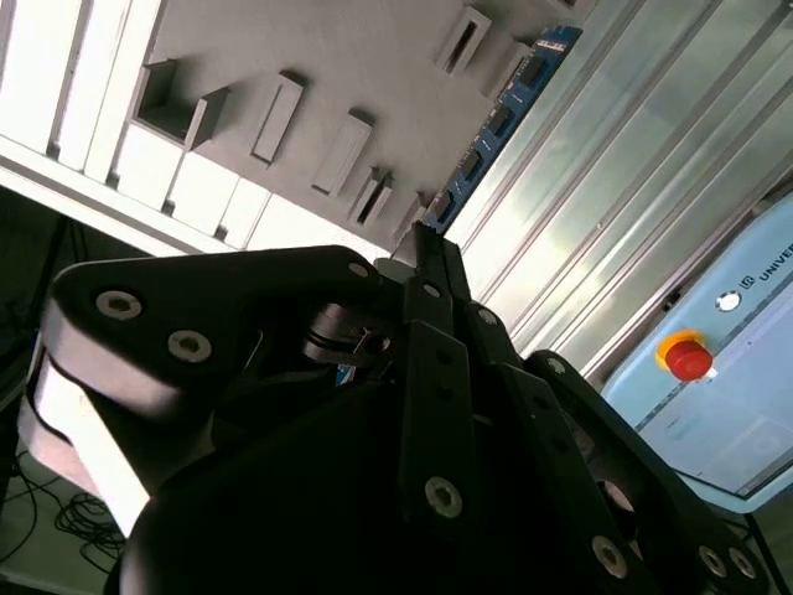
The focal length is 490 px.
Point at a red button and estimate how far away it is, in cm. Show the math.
Position in the image: (689, 360)
Edge pixels: (673, 346), (703, 376)
Size in the image = sqrt((703 - 673)**2 + (376 - 346)**2) = 42 px
Actual size ~ 2.9 cm
Distance = focal length * actual size / size in the image = 490 * 2.9 / 42 = 33.8 cm
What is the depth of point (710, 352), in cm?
37.2
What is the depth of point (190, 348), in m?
0.072
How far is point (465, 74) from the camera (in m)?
0.301
